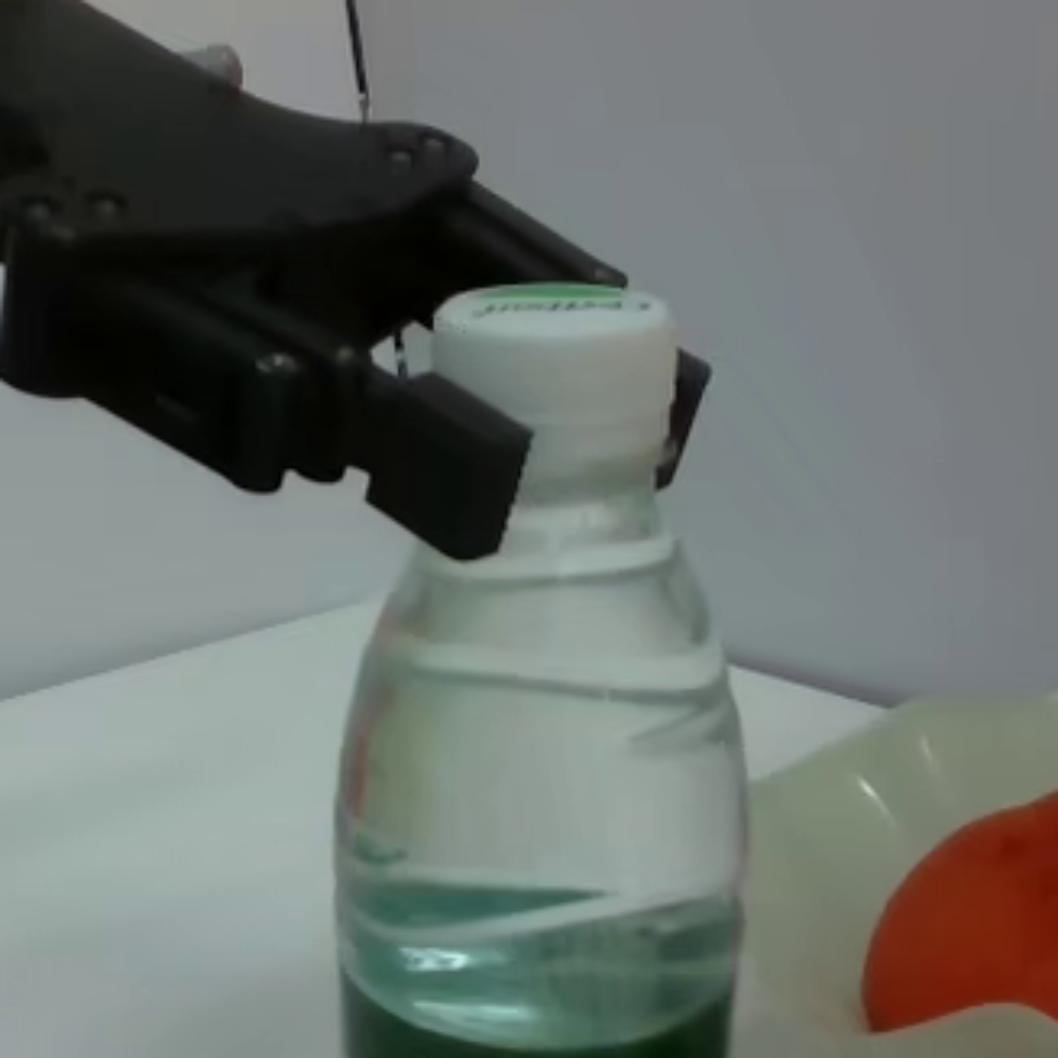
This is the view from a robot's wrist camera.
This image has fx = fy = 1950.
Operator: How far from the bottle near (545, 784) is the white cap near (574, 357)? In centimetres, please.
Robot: 6cm.
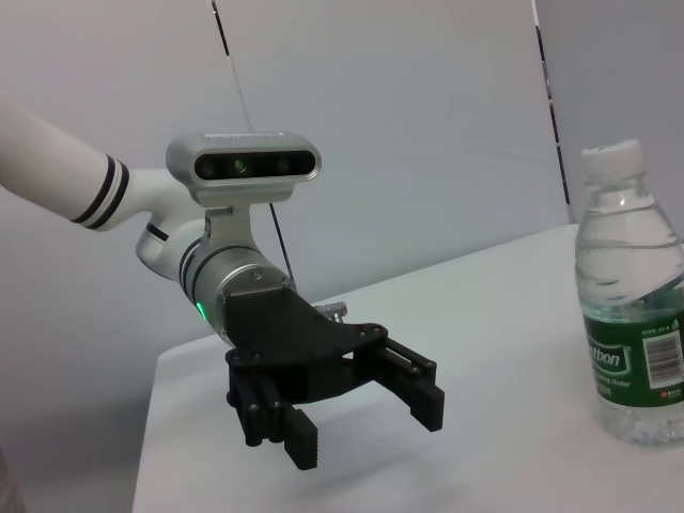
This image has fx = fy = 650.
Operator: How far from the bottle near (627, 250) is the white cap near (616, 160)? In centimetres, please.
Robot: 5cm.
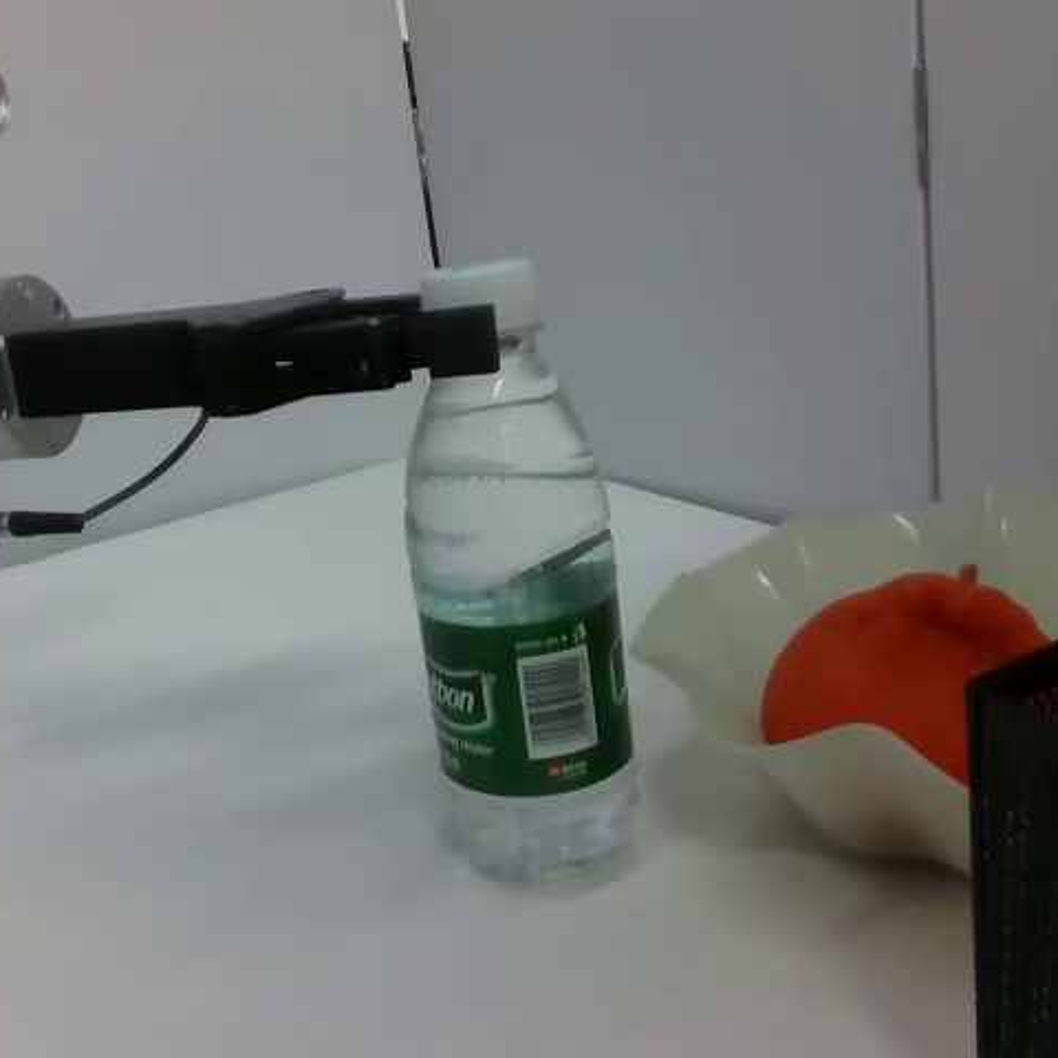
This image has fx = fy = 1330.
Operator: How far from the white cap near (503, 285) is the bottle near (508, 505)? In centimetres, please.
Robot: 6cm.
